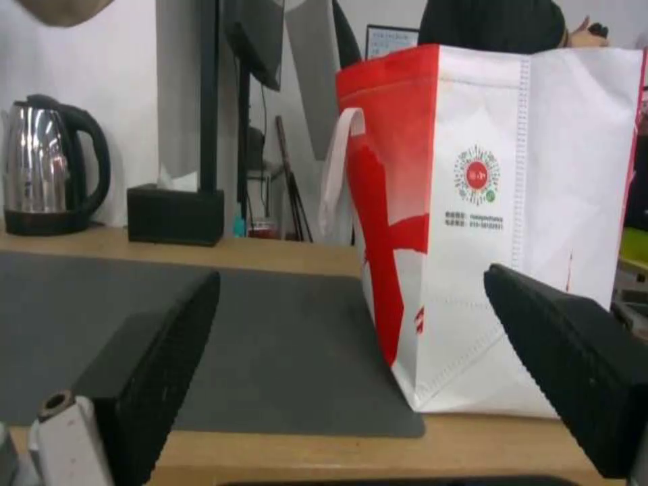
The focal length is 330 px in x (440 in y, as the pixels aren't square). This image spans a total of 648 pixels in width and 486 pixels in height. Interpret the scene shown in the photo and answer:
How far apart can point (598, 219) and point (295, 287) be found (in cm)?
44.8

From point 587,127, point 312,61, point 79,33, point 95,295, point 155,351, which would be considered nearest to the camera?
point 155,351

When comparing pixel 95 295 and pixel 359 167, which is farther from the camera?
pixel 95 295

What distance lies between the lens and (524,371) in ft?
1.110

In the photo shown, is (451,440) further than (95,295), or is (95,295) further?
(95,295)

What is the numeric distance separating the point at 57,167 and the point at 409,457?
859mm

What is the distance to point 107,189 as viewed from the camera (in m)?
0.823

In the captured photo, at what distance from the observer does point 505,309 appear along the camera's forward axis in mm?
112

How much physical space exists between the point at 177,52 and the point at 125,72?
0.146 meters

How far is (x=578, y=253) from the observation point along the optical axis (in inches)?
12.69

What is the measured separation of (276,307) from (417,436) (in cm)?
28.6

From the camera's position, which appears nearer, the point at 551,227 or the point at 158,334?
the point at 158,334

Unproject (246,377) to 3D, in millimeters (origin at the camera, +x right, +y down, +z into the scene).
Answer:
(-89, 112, 376)

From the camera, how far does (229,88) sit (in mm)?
1256

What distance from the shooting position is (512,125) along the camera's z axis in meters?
0.325

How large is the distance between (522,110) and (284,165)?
2.614m

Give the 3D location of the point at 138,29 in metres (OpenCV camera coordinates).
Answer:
(-0.461, -0.404, 0.809)

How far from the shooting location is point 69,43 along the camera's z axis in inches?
31.74

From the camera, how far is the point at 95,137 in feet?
2.569

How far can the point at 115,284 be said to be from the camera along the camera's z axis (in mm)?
560

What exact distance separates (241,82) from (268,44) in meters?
0.246

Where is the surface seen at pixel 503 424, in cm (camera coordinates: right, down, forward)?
(18.6, 14.0, 34.5)

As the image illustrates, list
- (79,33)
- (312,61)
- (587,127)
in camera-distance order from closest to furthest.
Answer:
(587,127) → (79,33) → (312,61)
